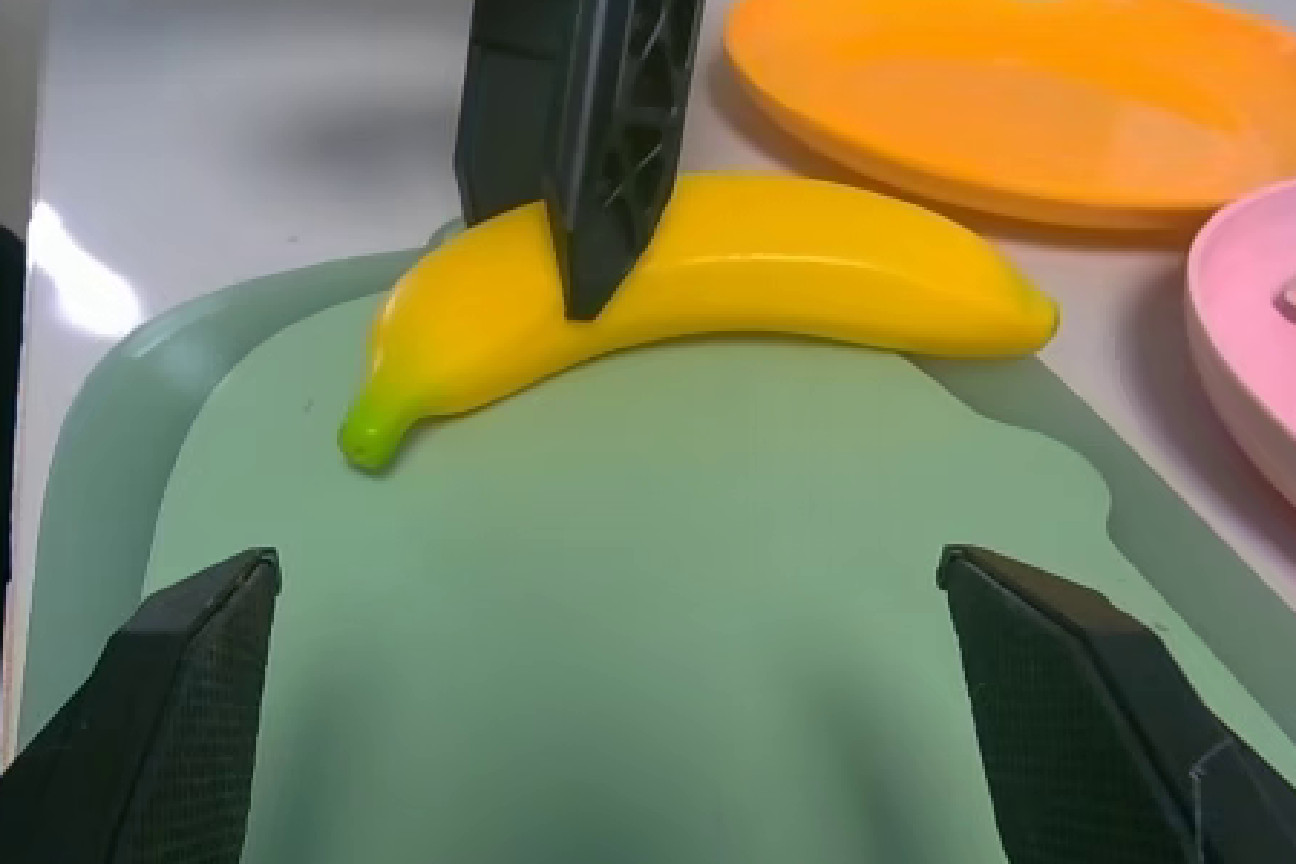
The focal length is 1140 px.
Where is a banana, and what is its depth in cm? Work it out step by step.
Pixel: (753, 254)
Edge pixels: (370, 352), (983, 241)
Apparent size = √((983 − 370)² + (352 − 241)²) = 623 px
Physical size ≈ 14.1 cm
Distance = focal length × physical size / apparent size = 1140 × 14.1 / 623 = 25.8 cm
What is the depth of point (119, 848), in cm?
8.0
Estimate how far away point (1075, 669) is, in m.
0.098
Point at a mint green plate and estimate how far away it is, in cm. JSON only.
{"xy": [620, 767], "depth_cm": 17.8}
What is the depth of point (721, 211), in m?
0.254
